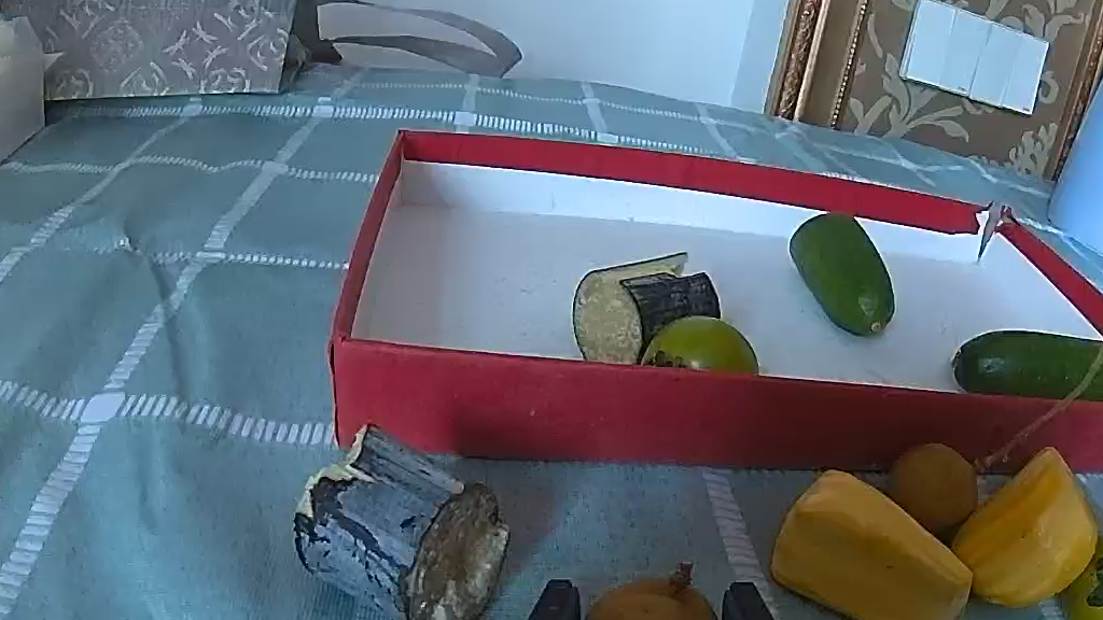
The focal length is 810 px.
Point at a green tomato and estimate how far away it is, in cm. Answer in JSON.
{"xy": [699, 347], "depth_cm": 22.0}
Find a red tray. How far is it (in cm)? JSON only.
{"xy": [767, 420], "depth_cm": 21.8}
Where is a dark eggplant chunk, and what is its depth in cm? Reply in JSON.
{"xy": [401, 538], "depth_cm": 14.3}
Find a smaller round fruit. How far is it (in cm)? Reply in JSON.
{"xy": [936, 487], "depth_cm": 21.1}
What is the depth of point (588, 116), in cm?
54.1
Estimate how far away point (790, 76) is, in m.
0.718
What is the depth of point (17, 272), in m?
0.237
